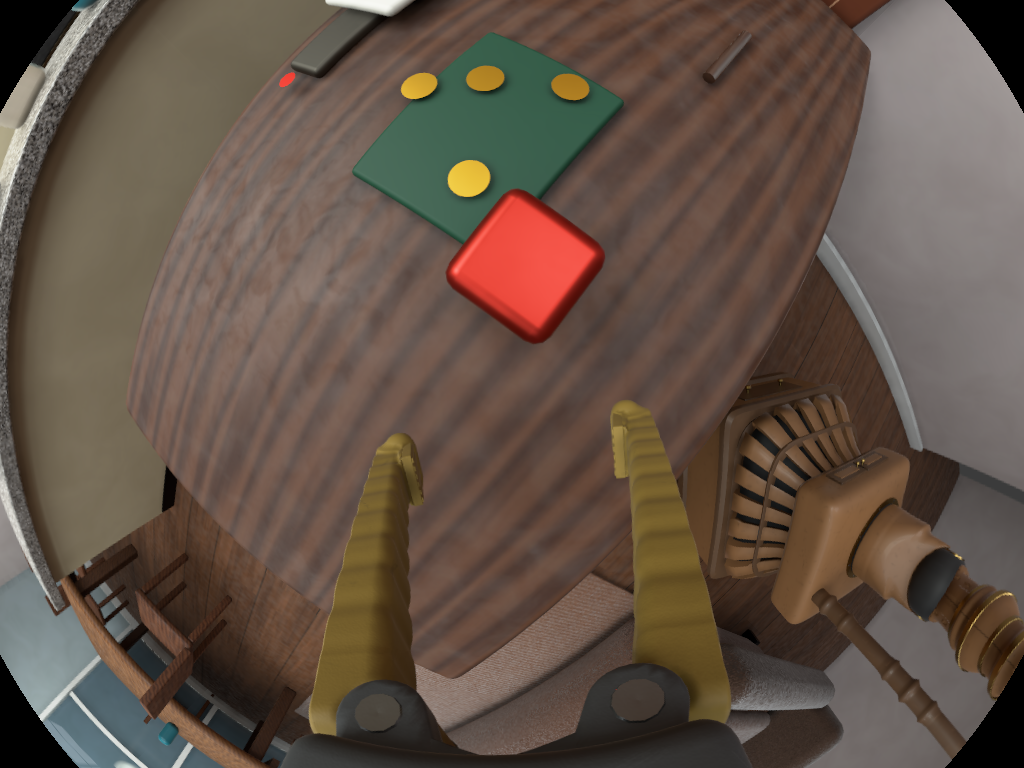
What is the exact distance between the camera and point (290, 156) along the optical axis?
265 millimetres

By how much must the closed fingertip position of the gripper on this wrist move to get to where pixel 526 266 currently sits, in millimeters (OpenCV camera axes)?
(7, -111, -32)

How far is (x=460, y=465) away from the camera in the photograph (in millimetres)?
317

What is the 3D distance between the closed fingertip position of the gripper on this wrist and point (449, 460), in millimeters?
109

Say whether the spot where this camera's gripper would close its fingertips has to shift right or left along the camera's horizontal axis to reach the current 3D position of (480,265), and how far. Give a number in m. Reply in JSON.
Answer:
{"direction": "left", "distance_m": 0.020}

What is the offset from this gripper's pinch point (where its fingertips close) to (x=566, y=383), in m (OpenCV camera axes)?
(0.046, -0.042, 0.074)

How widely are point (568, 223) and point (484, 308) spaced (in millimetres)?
74

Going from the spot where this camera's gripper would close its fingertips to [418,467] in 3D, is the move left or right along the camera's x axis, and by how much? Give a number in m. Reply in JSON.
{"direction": "left", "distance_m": 0.064}

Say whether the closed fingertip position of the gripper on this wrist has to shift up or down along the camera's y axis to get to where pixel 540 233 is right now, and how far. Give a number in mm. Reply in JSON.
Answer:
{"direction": "up", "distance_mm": 132}

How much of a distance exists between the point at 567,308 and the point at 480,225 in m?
0.074

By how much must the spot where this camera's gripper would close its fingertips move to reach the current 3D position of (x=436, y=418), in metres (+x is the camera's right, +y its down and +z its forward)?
(-0.070, -0.011, 0.079)

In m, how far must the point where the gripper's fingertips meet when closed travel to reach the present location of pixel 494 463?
0.093

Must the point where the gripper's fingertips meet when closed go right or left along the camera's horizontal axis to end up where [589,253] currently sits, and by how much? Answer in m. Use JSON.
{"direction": "right", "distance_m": 0.045}

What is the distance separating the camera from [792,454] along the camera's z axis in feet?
2.106

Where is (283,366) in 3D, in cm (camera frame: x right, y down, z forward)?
(-23.2, -1.8, 30.2)

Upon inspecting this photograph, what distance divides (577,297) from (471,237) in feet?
0.245

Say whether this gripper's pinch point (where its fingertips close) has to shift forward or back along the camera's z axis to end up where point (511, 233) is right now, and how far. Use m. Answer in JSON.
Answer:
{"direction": "back", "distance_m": 0.035}

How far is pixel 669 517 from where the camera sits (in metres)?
0.097

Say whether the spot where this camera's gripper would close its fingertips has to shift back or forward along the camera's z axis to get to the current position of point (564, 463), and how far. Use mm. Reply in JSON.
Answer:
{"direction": "forward", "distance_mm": 86}

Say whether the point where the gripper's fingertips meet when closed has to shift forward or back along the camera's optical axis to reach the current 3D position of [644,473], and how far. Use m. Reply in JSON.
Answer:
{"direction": "back", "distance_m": 0.098}
